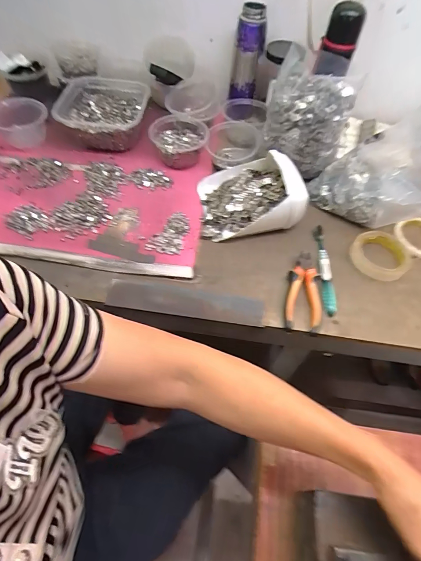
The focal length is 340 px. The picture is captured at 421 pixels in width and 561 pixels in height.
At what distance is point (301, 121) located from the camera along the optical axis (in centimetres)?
58.0

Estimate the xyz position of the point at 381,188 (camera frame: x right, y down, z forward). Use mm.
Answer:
(310, -168, 610)

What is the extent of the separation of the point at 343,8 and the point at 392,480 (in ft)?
2.38

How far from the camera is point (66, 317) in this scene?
295 mm

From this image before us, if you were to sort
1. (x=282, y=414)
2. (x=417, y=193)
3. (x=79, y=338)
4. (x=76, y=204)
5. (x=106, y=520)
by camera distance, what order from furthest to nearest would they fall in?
(x=76, y=204), (x=417, y=193), (x=106, y=520), (x=282, y=414), (x=79, y=338)

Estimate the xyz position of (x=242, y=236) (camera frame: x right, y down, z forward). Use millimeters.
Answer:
(58, -80, 607)

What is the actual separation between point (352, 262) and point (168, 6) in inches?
27.50

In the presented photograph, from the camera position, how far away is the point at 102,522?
1.623ft

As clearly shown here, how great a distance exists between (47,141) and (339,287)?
0.69m

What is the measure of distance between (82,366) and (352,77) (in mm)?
630

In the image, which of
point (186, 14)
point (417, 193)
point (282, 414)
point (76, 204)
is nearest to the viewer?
point (282, 414)

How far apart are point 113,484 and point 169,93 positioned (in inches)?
30.56

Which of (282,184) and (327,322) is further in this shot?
(282,184)

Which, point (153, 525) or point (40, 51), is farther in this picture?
point (40, 51)

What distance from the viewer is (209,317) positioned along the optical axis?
0.52 meters

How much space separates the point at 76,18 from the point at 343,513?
128.2 cm

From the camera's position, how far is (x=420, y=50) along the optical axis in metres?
0.77

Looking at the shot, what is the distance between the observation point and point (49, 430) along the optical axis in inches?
11.56

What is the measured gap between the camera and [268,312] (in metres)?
0.54

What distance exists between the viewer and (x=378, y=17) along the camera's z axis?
2.194 feet

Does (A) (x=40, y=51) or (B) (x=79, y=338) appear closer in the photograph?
(B) (x=79, y=338)

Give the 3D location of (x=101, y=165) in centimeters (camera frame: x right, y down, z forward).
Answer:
(-22.0, -23.1, 67.5)

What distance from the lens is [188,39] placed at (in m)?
0.79
